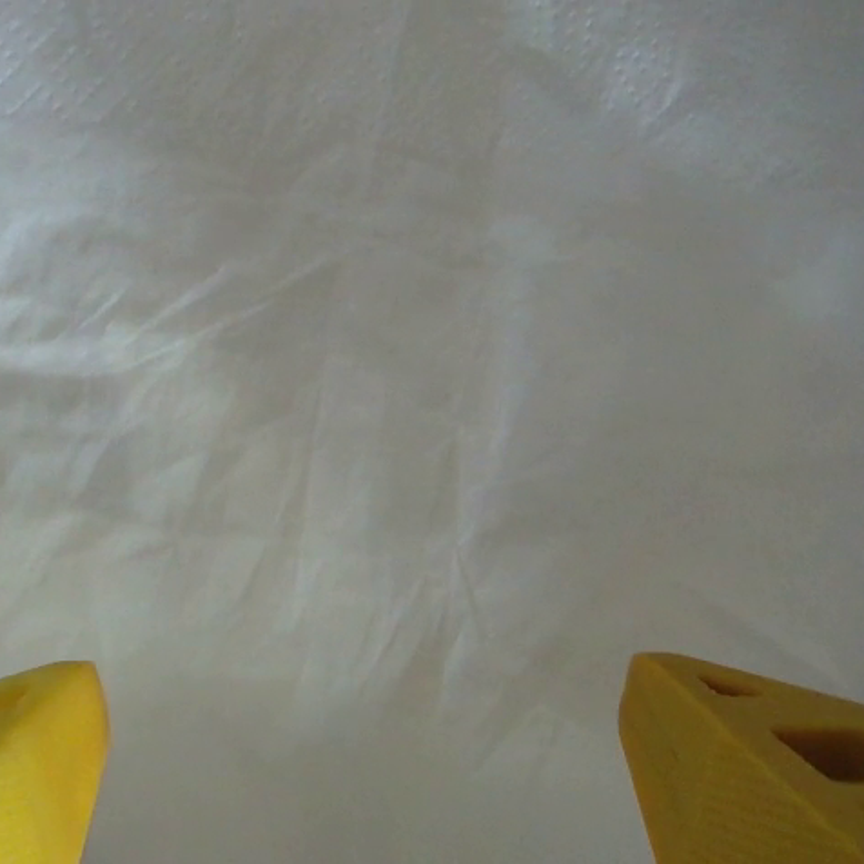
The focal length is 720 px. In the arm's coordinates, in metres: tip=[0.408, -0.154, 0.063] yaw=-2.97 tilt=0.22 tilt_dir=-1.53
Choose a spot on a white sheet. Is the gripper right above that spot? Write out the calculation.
White sheet: pixel (347, 365)
Going straight down, the gripper lands at: (357, 653)
Offset right in the picture ≈ -0.001 m
Offset up in the picture ≈ 0.042 m
Picture right, in the arm's axes = (cos(yaw), sin(yaw)) = (cos(-2.97), sin(-2.97)) = (-0.985, -0.171)
Picture up, in the arm's axes = (-sin(yaw), cos(yaw)) = (0.171, -0.985)
Move = offset right × picture right + offset up × picture up = -0.001 × (-0.985, -0.171) + 0.042 × (0.171, -0.985) = (0.008, -0.041) m
Goal = tip + move = (0.408, -0.154) + (0.008, -0.041) = (0.416, -0.195) m
Length of the move = √(0.008² + (-0.041)²) = 0.042 m
Lined up (within 0.02 m)? 0.042 ≥ 0.02, so no
